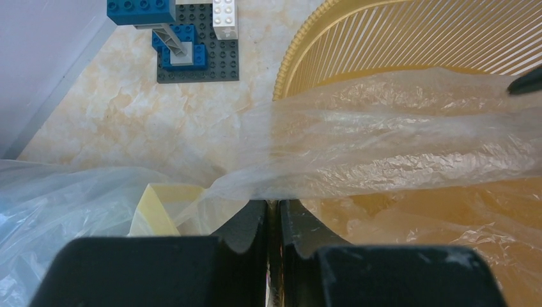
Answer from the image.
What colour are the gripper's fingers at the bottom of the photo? Black
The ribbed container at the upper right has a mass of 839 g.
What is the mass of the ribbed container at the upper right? The ribbed container has a mass of 839 g.
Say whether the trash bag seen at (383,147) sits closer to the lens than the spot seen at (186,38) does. yes
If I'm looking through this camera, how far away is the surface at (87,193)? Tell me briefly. Approximately 255 mm.
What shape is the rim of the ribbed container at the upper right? Curved, like part of a circle
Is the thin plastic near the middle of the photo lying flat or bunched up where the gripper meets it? It is bunched up and wrinkled where the gripper meets it.
